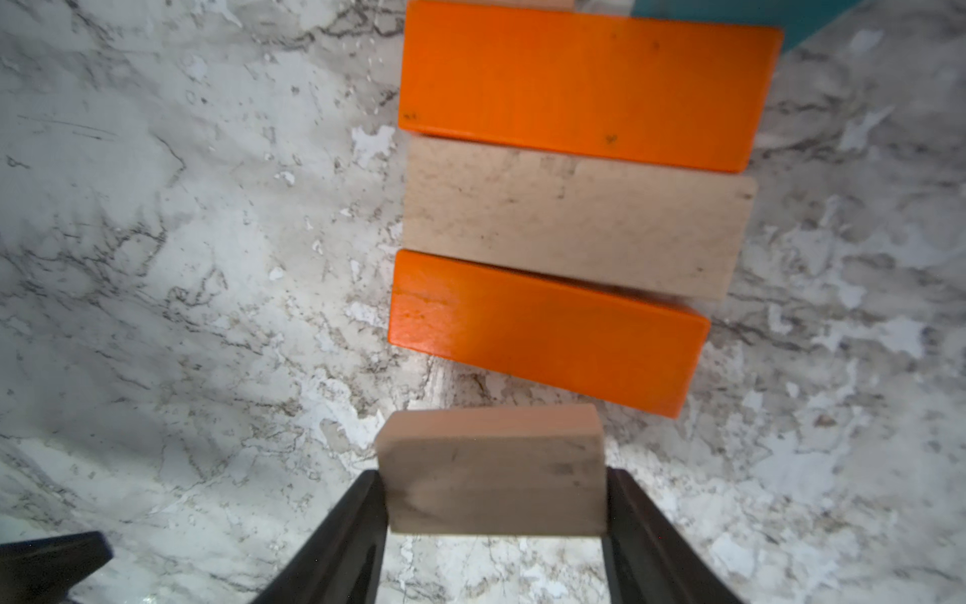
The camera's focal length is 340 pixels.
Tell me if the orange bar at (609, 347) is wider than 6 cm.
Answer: No
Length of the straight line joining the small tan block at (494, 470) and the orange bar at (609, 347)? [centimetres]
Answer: 4.3 cm
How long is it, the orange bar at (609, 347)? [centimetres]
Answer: 8.7 cm
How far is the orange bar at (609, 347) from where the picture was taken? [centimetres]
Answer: 9.4 cm
